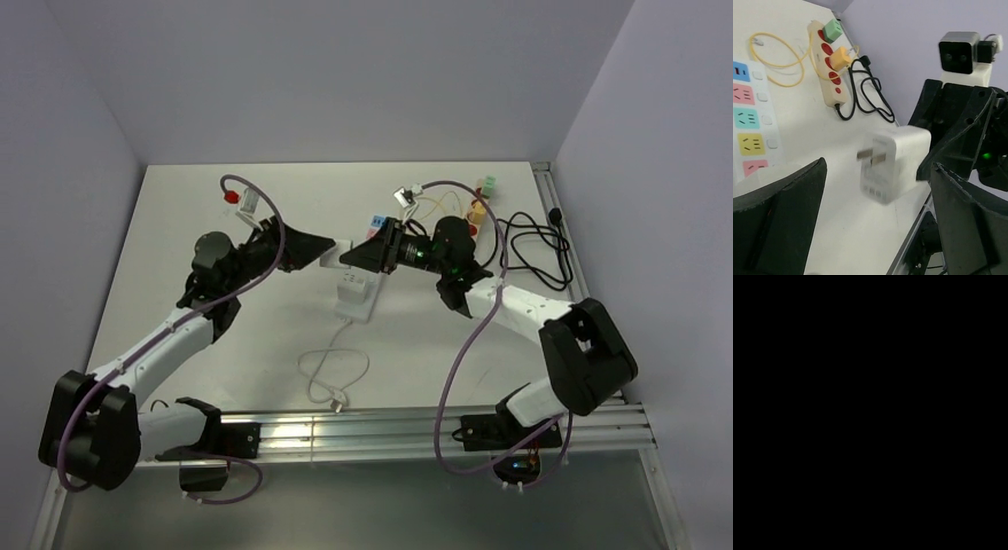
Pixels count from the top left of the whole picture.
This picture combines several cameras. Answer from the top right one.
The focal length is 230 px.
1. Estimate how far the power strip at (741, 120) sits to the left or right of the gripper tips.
Left 8.2 in.
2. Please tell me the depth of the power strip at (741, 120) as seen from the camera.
About 12.8 in.
